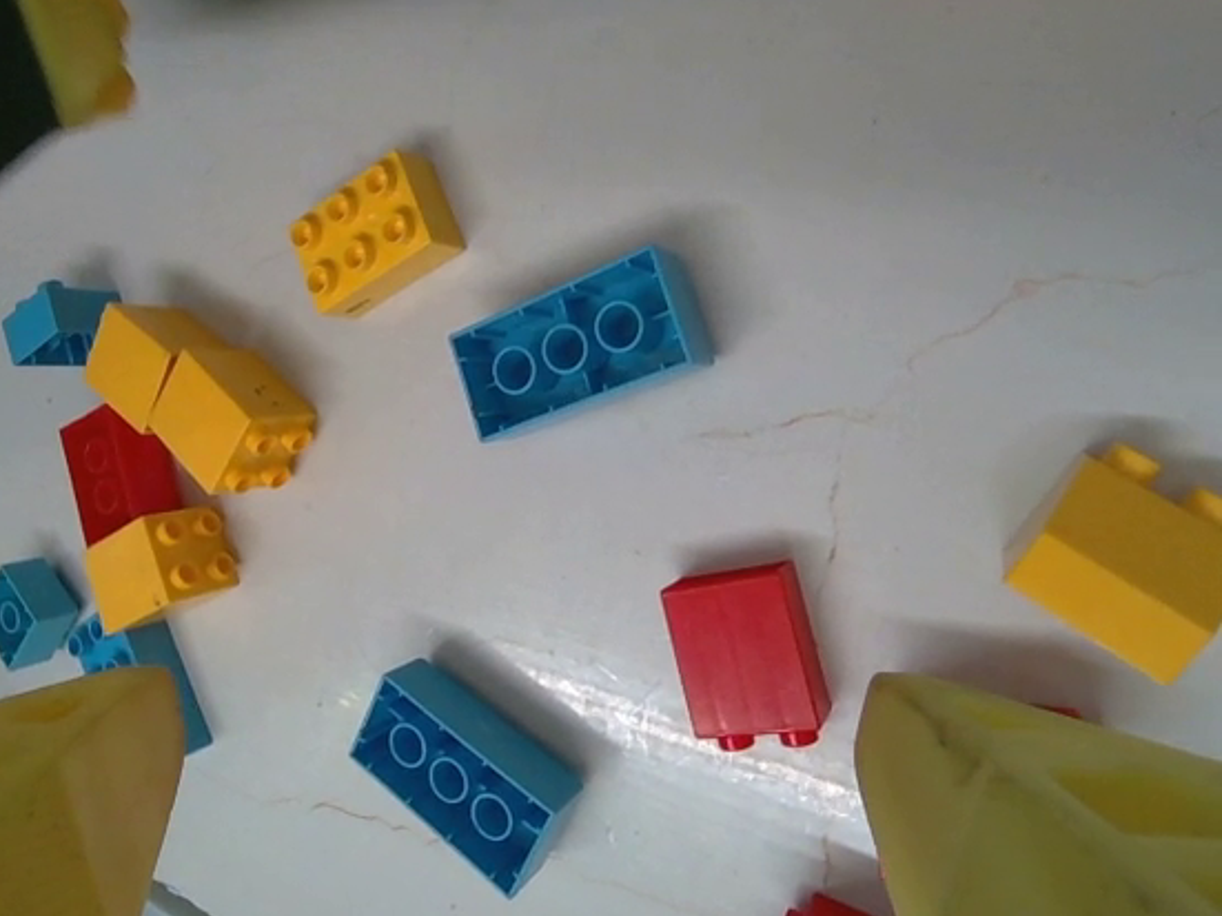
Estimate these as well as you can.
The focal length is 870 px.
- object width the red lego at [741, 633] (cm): 3
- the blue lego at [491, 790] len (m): 0.07
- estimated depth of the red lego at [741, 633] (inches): 8
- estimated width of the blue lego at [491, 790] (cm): 4
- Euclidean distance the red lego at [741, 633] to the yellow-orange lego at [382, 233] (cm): 15
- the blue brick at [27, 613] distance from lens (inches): 14
